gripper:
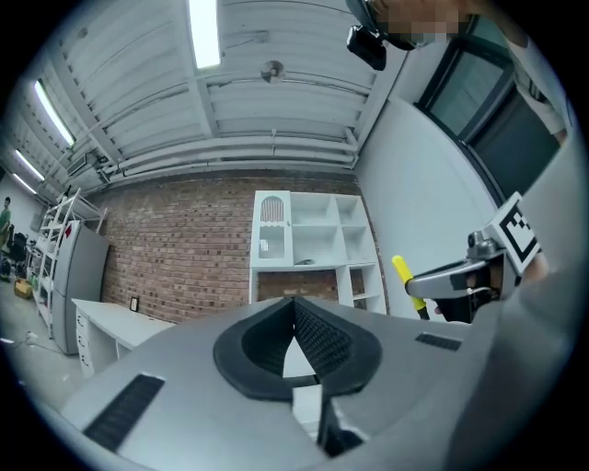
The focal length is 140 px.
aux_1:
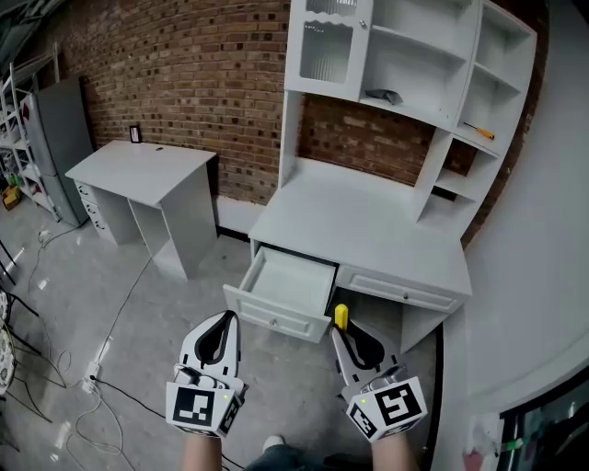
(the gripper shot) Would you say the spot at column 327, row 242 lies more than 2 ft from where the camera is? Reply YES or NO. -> YES
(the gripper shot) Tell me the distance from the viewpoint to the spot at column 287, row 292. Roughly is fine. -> 4 ft
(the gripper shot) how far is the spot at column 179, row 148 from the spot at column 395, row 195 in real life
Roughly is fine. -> 8 ft
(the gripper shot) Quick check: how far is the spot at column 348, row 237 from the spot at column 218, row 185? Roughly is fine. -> 5 ft
